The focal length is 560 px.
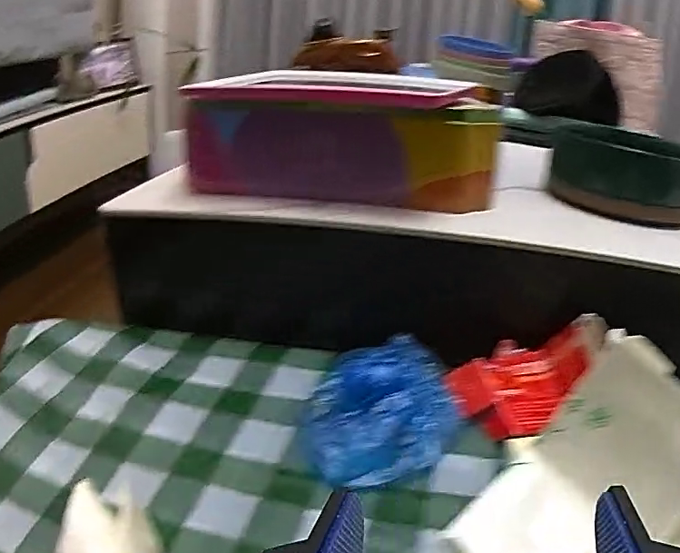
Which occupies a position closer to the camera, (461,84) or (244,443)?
(244,443)

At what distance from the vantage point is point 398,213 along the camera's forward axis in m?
0.379

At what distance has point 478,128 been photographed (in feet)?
1.181

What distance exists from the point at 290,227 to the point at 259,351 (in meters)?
0.094

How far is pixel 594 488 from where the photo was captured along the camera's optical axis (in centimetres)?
23.0

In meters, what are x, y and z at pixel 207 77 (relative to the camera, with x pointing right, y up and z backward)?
(-0.504, 0.714, -1.899)

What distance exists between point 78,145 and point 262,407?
1.373 metres

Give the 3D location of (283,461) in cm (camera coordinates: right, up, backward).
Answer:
(-3.5, -10.2, -30.3)

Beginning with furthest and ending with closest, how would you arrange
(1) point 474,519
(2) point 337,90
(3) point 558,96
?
(3) point 558,96
(2) point 337,90
(1) point 474,519

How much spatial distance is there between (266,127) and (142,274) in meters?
0.149

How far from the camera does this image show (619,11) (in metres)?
1.739

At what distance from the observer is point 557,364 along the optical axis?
33.6cm

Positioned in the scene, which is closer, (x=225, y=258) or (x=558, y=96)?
(x=225, y=258)

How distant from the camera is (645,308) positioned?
12.77 inches

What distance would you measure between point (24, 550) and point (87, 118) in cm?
145.5

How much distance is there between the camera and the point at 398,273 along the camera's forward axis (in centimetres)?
36.8

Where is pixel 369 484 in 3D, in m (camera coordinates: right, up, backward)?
(0.013, -0.108, -0.280)

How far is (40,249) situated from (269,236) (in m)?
1.472

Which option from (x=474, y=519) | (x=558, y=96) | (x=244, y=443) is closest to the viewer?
(x=474, y=519)

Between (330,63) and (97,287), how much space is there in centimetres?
104.3

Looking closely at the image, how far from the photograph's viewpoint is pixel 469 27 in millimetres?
1938

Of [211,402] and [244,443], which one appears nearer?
[244,443]

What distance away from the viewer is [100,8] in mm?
1702
